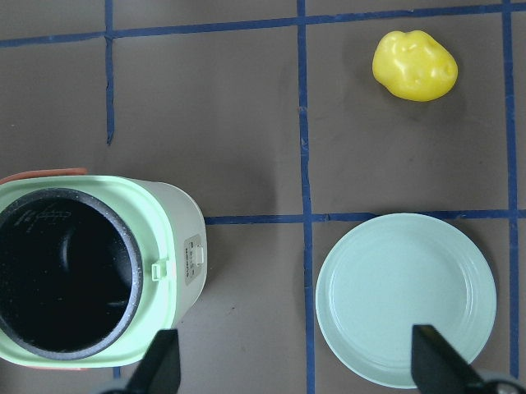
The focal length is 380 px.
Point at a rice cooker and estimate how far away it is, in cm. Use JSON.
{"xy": [186, 238], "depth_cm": 35.9}
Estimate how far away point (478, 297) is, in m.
0.44
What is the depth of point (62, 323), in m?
0.37
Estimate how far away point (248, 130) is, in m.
0.47
